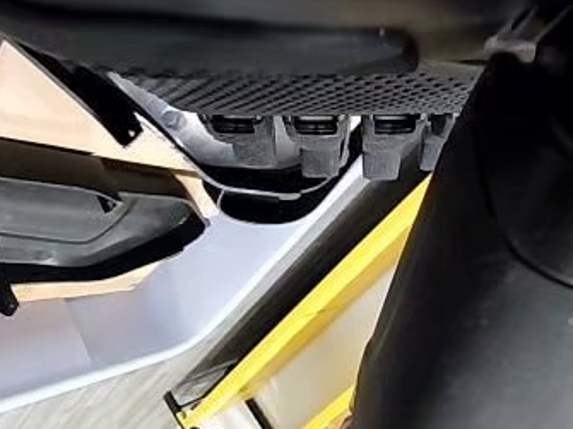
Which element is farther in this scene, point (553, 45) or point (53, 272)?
point (53, 272)

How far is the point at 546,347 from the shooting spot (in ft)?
0.191

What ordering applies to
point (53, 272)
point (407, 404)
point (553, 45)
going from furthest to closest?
1. point (53, 272)
2. point (407, 404)
3. point (553, 45)

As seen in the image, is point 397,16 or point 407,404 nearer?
point 397,16

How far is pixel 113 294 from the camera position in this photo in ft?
1.822

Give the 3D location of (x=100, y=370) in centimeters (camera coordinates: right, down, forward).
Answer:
(-17.0, 14.5, 50.7)

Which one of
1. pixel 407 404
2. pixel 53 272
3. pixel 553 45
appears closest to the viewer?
pixel 553 45

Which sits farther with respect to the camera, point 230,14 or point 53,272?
point 53,272

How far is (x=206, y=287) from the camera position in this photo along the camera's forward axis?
0.567 meters

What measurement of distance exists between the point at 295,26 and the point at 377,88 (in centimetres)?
3.3

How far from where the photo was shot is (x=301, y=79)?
3.08 inches

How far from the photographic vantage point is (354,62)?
63 millimetres

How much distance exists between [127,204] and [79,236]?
4.7 cm

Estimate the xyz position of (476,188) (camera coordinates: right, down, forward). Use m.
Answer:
(0.024, -0.003, 0.061)

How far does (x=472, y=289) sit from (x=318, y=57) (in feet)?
0.112

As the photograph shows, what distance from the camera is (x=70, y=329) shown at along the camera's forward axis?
0.510 meters

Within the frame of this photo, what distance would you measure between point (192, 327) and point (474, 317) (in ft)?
1.773

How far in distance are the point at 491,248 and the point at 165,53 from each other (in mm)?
45

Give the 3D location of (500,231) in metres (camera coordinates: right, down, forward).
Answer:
(0.025, 0.002, 0.058)

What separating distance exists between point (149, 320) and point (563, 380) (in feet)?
1.764

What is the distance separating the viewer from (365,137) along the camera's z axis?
0.480ft

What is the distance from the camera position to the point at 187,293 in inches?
22.64

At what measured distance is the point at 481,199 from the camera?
6.1cm
